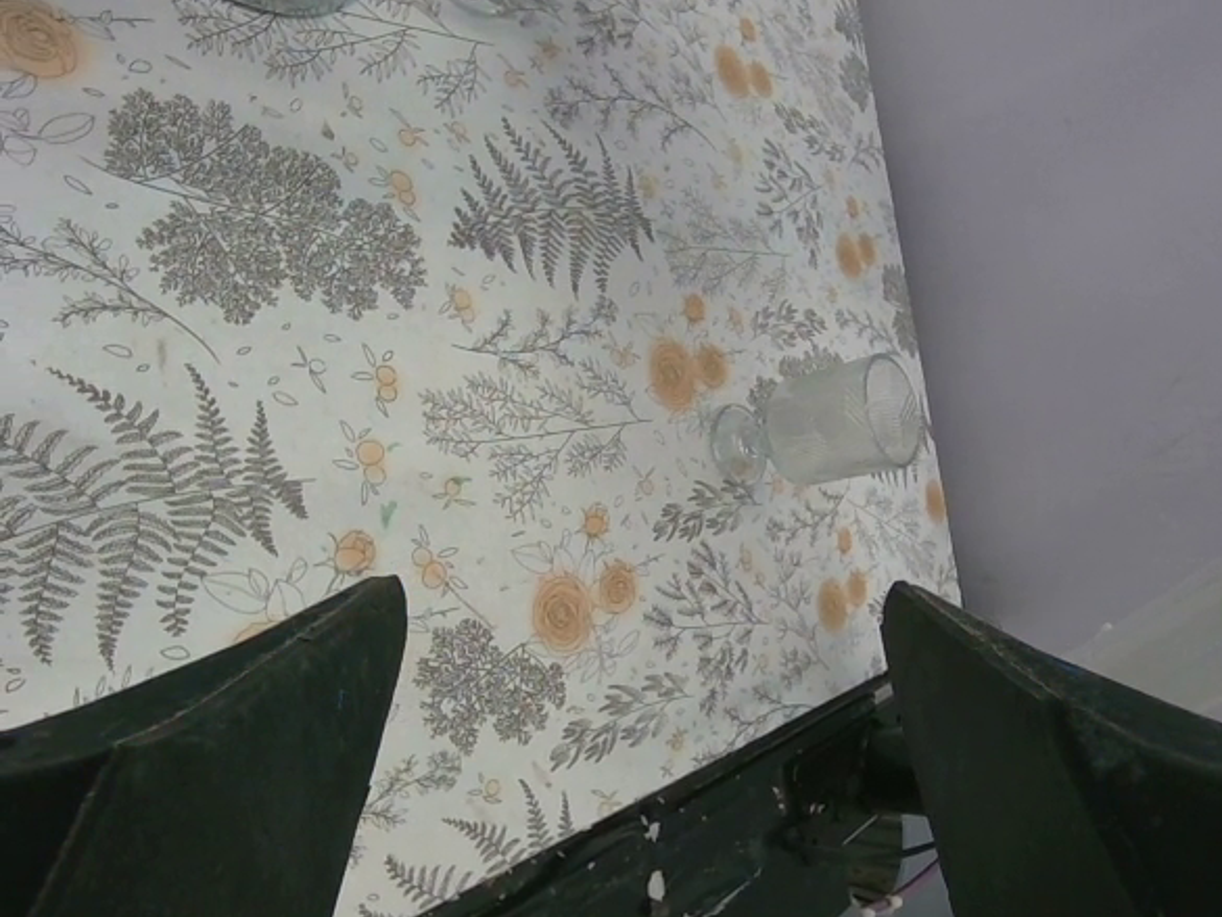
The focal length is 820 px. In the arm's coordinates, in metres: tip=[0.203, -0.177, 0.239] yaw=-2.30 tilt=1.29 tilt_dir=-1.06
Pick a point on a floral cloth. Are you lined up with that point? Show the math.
Floral cloth: at (402, 285)
Spot straight below the gripper: (190, 656)
Error right in the image ≈ 0.064 m
Error up in the image ≈ 0.172 m
Image right, in the arm's axes = (cos(yaw), sin(yaw)) = (cos(-2.30), sin(-2.30)) = (-0.666, -0.746)
Image up, in the arm's axes = (-sin(yaw), cos(yaw)) = (0.746, -0.666)
Move = error right × image right + error up × image up = 0.064 × (-0.666, -0.746) + 0.172 × (0.746, -0.666) = (0.086, -0.162) m
Goal = tip + move = (0.203, -0.177) + (0.086, -0.162) = (0.289, -0.339) m
Length of the move = √(0.086² + (-0.162)²) = 0.183 m
Lined up (within 0.02 m)? 0.183 ≥ 0.02, so no
